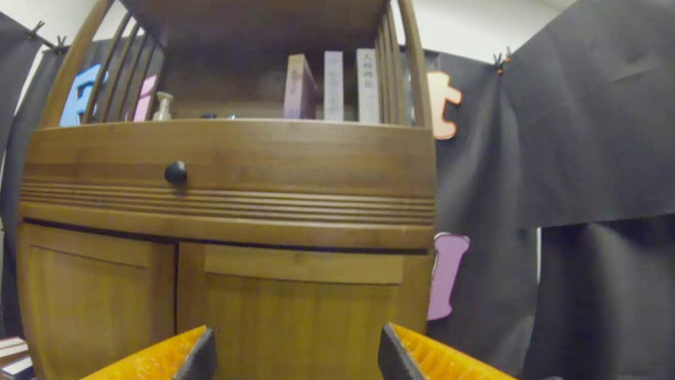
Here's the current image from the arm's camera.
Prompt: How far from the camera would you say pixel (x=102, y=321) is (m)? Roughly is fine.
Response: Around 0.28 m

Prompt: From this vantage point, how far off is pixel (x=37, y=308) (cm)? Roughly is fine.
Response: Around 27 cm

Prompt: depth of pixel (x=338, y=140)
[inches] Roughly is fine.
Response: Around 13 in

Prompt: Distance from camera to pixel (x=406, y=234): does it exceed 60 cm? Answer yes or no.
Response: No

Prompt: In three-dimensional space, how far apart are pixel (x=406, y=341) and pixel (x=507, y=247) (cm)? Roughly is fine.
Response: Around 96 cm

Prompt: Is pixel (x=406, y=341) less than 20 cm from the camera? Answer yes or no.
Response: Yes

